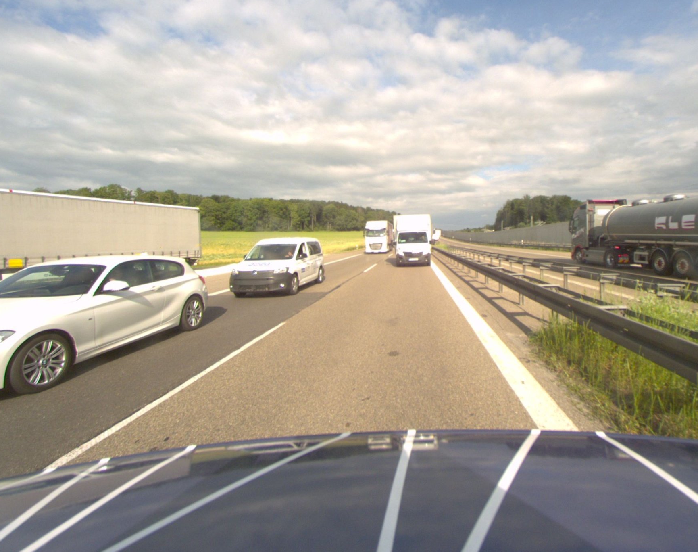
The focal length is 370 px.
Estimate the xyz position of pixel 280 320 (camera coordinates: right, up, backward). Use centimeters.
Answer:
(-137, -95, -845)

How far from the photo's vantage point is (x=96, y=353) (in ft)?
17.7

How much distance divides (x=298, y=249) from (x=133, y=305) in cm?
664

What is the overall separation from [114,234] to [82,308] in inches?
694

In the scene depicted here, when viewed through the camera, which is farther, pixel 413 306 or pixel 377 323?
pixel 413 306

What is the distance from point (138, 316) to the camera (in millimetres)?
6061

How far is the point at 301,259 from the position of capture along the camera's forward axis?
13.3 m

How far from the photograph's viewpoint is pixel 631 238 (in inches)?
614

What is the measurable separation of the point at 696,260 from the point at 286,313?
1430cm

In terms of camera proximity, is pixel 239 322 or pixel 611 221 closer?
pixel 239 322

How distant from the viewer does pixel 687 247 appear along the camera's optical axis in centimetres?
1209

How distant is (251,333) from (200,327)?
94 centimetres

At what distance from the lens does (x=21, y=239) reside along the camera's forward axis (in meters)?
17.5

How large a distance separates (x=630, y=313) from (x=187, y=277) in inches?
287

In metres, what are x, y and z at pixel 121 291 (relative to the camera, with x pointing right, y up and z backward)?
(-3.13, -0.18, -5.91)

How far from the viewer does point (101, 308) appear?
5.53 m

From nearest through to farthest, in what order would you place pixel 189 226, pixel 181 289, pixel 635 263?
pixel 181 289, pixel 635 263, pixel 189 226

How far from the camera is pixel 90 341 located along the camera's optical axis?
208 inches

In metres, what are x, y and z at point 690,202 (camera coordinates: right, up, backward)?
(13.41, 2.82, -12.11)

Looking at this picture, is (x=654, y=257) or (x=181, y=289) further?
(x=654, y=257)

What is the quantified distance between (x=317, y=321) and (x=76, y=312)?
3993mm

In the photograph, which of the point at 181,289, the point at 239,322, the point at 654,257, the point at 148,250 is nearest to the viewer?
the point at 181,289

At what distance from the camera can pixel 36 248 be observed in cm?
1793
